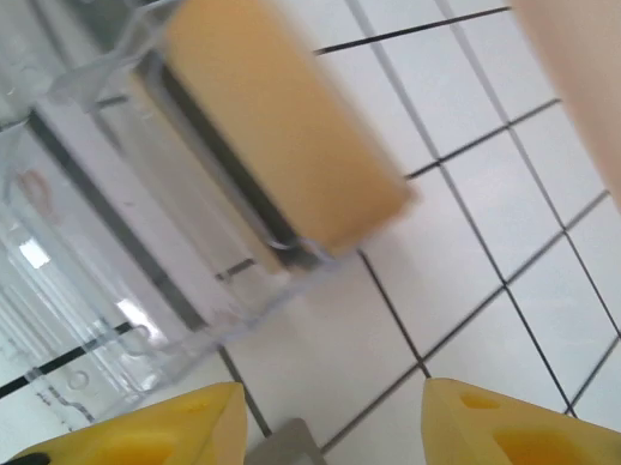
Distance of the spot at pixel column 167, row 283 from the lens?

15.1 cm

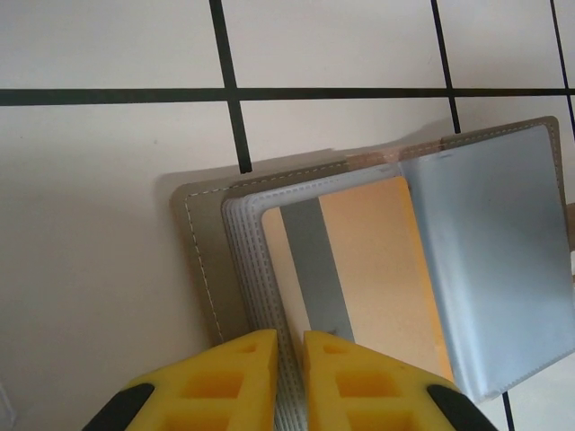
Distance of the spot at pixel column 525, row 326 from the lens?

13.9 cm

